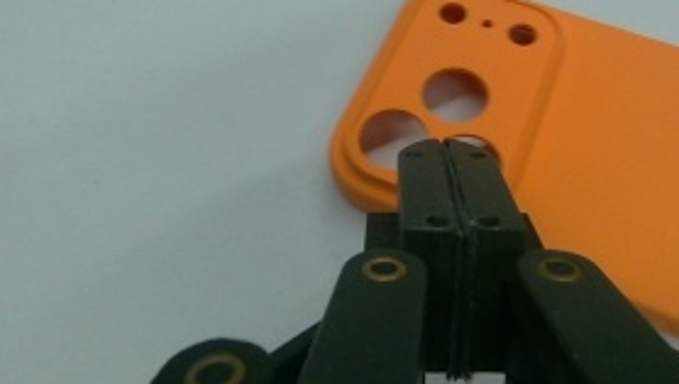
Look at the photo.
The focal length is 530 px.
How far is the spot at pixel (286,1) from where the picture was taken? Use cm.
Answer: 16.8 cm, roughly.
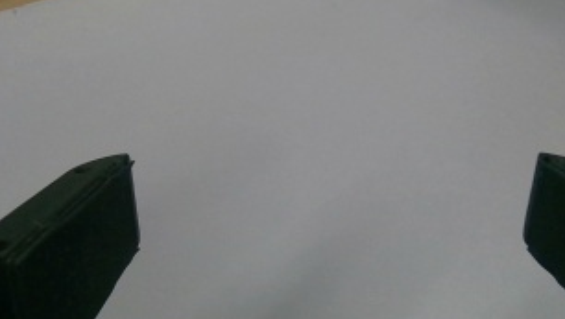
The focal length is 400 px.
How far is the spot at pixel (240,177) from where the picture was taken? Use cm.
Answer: 20.4 cm, roughly.
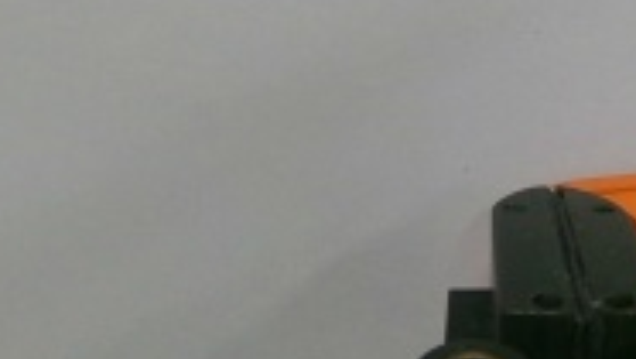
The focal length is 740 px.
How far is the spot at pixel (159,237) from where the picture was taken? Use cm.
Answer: 14.6 cm, roughly.
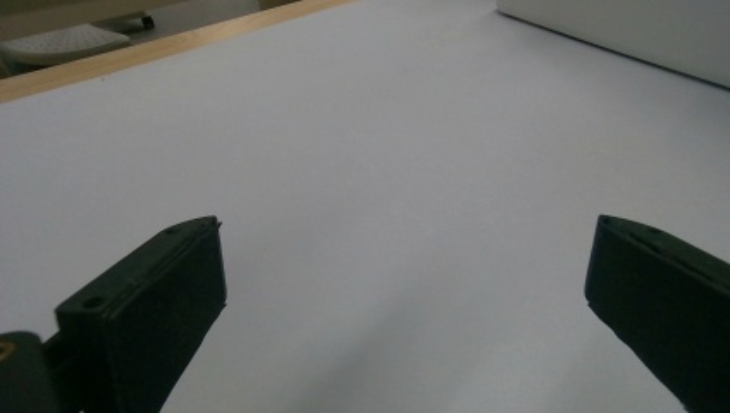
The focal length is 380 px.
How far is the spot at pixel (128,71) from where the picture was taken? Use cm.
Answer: 32.0 cm, roughly.
